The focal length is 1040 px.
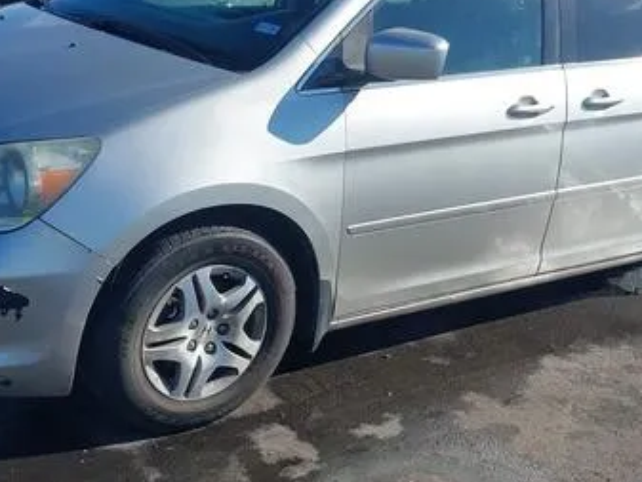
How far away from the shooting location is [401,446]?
3698 millimetres

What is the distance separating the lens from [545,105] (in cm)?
417

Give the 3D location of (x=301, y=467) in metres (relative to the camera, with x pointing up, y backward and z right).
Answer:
(-0.75, -3.49, -0.06)

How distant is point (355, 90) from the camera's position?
143 inches

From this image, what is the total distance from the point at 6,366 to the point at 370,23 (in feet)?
5.67

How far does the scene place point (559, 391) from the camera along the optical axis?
4266 millimetres

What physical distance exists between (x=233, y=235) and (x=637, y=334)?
2.39m

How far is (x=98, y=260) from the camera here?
3.13m

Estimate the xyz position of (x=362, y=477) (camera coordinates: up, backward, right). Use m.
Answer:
(-0.78, -3.48, 0.14)

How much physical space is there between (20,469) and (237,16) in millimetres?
1791

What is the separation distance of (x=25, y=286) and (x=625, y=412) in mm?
2402

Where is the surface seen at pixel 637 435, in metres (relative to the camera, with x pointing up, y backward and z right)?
(-0.73, -3.98, 1.19)

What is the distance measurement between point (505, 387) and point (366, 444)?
82 cm

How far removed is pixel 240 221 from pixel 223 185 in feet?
0.70

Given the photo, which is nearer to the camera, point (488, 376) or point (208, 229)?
point (208, 229)

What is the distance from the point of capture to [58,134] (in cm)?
316

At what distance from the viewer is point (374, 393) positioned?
405cm

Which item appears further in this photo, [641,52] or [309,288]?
[641,52]

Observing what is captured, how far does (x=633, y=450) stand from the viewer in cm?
386

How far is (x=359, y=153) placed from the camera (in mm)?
3636

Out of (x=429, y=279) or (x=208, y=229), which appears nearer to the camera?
(x=208, y=229)
